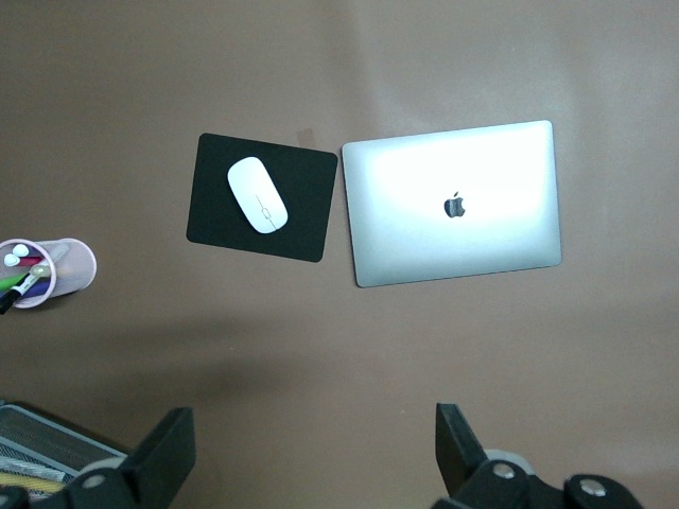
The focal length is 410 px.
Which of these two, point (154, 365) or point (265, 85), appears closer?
point (265, 85)

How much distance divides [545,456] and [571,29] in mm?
634

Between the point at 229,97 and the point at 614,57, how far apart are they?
554mm

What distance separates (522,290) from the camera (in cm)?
61.0

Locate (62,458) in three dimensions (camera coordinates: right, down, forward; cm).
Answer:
(-38.6, 27.5, 56.1)

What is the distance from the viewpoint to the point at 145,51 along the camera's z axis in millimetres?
592

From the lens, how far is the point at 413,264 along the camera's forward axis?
1.985 feet

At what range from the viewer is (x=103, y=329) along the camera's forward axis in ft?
2.06

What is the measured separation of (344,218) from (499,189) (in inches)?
8.98

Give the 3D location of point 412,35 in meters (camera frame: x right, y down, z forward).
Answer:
(0.099, -0.319, 0.583)

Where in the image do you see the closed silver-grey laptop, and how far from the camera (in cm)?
(455,203), 59.5 cm

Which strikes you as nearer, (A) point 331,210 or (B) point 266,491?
(A) point 331,210

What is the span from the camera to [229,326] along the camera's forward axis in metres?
0.62

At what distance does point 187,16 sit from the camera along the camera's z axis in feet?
1.93

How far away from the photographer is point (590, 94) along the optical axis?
1.919 ft

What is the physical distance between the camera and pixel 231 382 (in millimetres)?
632

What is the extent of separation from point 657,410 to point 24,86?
3.486ft
